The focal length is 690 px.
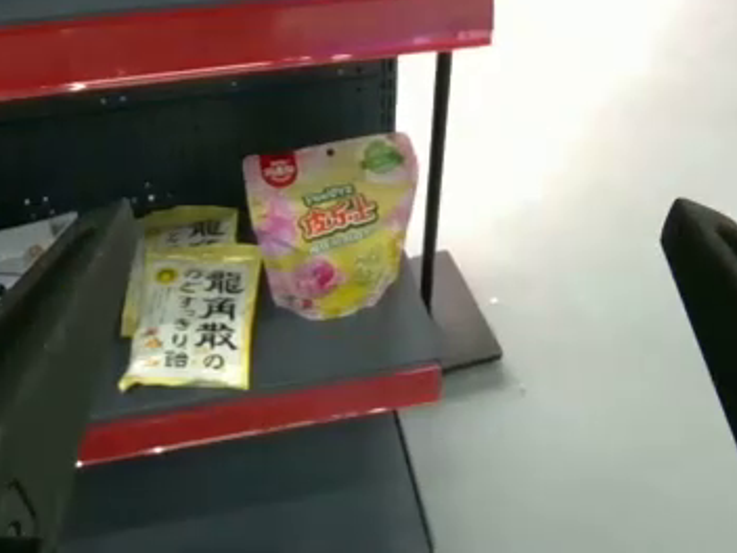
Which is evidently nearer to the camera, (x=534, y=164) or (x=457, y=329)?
(x=457, y=329)

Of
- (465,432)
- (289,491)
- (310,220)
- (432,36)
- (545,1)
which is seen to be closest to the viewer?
(432,36)

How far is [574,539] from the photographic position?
1.167 metres

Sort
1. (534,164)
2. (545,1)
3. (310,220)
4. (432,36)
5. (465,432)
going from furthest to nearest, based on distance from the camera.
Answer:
(545,1)
(534,164)
(465,432)
(310,220)
(432,36)

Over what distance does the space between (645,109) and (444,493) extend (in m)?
1.309

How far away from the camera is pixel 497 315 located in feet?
4.822

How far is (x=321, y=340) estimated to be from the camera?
764mm

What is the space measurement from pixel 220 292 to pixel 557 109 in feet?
4.749

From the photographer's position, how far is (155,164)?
840 mm

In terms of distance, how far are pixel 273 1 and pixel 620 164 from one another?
5.254ft

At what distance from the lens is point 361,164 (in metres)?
0.674

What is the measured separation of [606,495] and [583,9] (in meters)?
1.671

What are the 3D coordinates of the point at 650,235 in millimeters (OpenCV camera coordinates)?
(663, -97, 1648)

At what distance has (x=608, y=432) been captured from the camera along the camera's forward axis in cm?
129.5

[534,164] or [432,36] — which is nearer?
[432,36]

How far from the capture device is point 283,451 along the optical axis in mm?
1118

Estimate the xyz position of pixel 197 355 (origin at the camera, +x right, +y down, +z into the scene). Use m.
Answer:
(-0.175, 0.081, 0.713)

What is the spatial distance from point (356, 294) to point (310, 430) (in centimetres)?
44.5

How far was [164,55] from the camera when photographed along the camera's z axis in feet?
1.274

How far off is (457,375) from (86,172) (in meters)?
0.805

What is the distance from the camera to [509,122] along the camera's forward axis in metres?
1.905

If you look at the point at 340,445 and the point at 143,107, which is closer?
the point at 143,107

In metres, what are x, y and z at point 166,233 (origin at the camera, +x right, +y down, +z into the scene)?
(-0.249, -0.053, 0.848)
